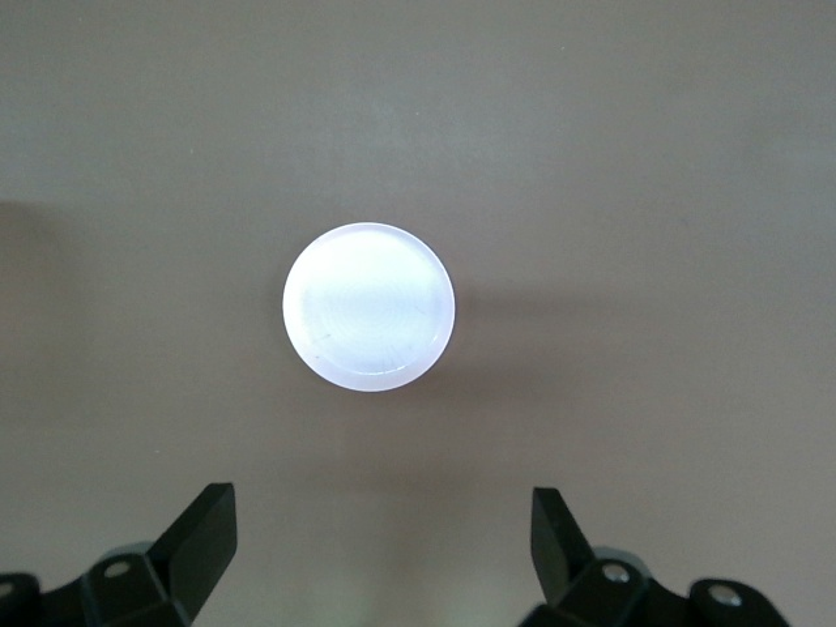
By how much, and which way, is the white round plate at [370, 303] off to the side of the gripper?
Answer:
I'd say 4.2 cm to the left.
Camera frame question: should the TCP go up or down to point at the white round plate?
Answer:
Move the hand up.
